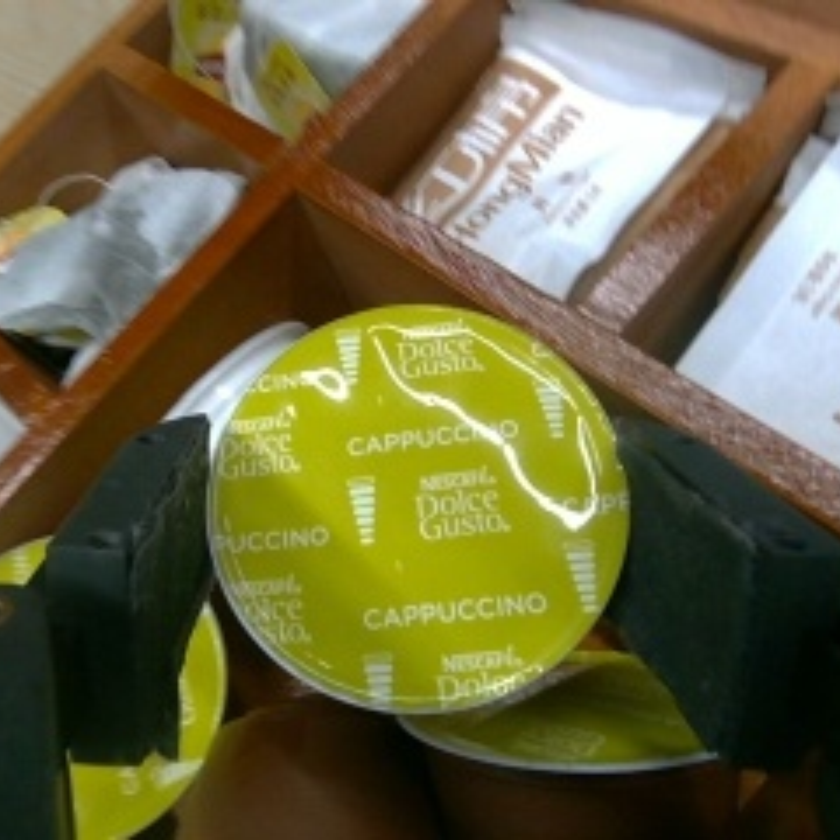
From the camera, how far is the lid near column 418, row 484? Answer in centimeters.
8cm
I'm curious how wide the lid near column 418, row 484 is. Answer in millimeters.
45mm
